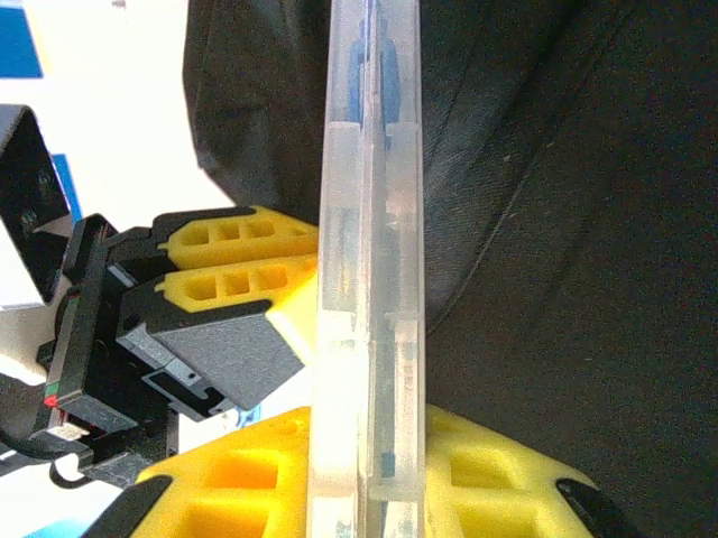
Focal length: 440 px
Q1. I'd like the distance from the camera to the point at 362,254.
A1. 72 millimeters.

Q2. For this photo, is the point at 435,123 or the point at 241,181 closer to the camera?
A2. The point at 435,123.

Q3. Which is the more faraway one, the point at 495,289 or the point at 212,361?
A3. The point at 495,289.

Q4. Tell me how much more distant the point at 450,253 is than the point at 174,378.
A4. 29 millimeters.

Q5. Work out how far the point at 174,378 is from the point at 241,181.
A5. 147 millimeters.

